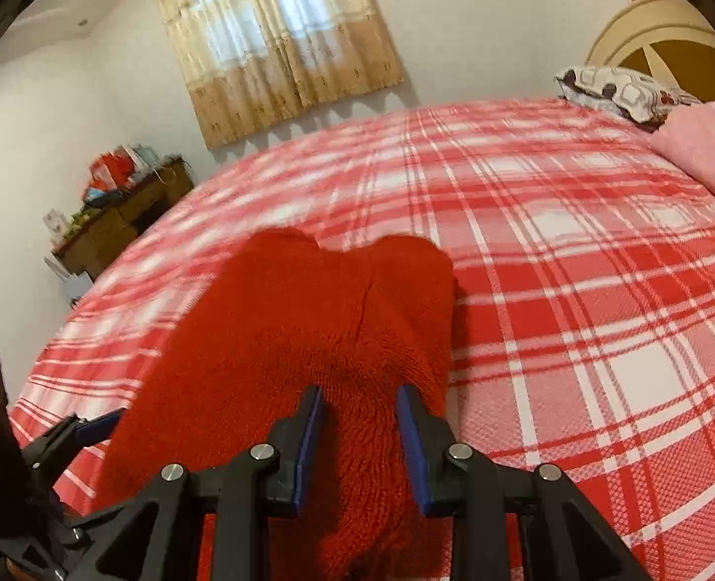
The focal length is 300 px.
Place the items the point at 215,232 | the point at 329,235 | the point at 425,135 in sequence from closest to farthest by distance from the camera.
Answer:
1. the point at 329,235
2. the point at 215,232
3. the point at 425,135

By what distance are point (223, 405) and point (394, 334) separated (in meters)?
0.092

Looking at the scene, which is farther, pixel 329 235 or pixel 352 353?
pixel 329 235

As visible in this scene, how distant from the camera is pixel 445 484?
6.6 centimetres

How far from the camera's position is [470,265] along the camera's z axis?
0.229m

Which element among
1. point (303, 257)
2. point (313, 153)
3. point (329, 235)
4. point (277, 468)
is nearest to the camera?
point (277, 468)

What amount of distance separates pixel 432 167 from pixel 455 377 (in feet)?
1.174

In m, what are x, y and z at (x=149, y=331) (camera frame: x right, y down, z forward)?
(-0.258, 0.046, 0.311)

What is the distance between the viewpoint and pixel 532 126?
0.525 m

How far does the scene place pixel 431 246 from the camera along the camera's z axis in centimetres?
21.2

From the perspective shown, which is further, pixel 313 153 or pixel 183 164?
pixel 183 164

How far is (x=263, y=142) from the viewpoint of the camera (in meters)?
2.089

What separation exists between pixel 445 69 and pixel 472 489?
2260 mm

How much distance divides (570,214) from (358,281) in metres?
0.233

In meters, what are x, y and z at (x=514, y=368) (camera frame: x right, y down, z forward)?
(0.089, 0.042, 0.151)

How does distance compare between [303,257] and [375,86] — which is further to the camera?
[375,86]

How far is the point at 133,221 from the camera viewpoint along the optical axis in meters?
1.742

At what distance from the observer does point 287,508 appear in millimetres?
60

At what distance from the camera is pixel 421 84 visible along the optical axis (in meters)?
1.693

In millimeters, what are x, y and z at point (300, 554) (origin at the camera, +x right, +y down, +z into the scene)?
(-20, 91, 74)

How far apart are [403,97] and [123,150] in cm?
235.1

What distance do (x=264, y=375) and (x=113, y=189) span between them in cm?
241.2

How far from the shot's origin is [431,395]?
0.402 feet
